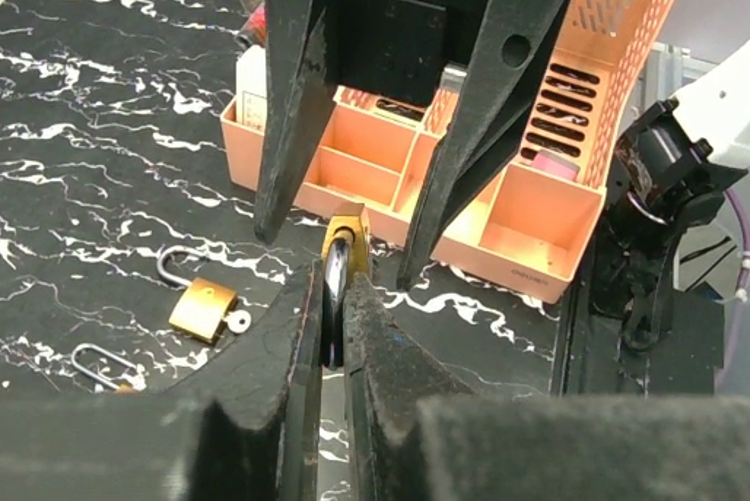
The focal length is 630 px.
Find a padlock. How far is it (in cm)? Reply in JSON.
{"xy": [205, 311], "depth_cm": 52.0}
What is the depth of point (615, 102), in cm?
62.2
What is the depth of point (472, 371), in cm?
51.6
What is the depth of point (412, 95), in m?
0.23
